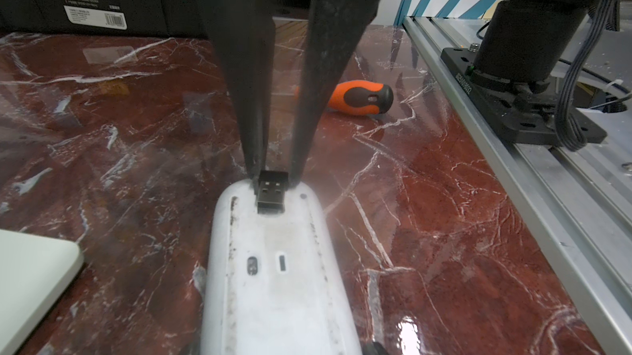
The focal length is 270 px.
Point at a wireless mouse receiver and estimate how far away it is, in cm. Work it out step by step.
Location: (271, 192)
Endpoints: (269, 214), (273, 170)
Span in the image = sqrt((273 - 269)^2 + (214 - 170)^2) = 44 px
True span: about 2.2 cm
Depth = focal length * true span / span in the image = 270 * 2.2 / 44 = 13.5 cm
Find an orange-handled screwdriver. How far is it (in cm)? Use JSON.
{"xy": [359, 96], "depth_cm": 22.6}
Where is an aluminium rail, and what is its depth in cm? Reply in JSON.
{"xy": [522, 170], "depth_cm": 18.7}
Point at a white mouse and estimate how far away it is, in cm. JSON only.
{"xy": [280, 294], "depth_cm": 9.5}
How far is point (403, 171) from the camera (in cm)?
18.7
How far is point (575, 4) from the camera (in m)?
0.20
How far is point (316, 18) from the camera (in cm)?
8.9
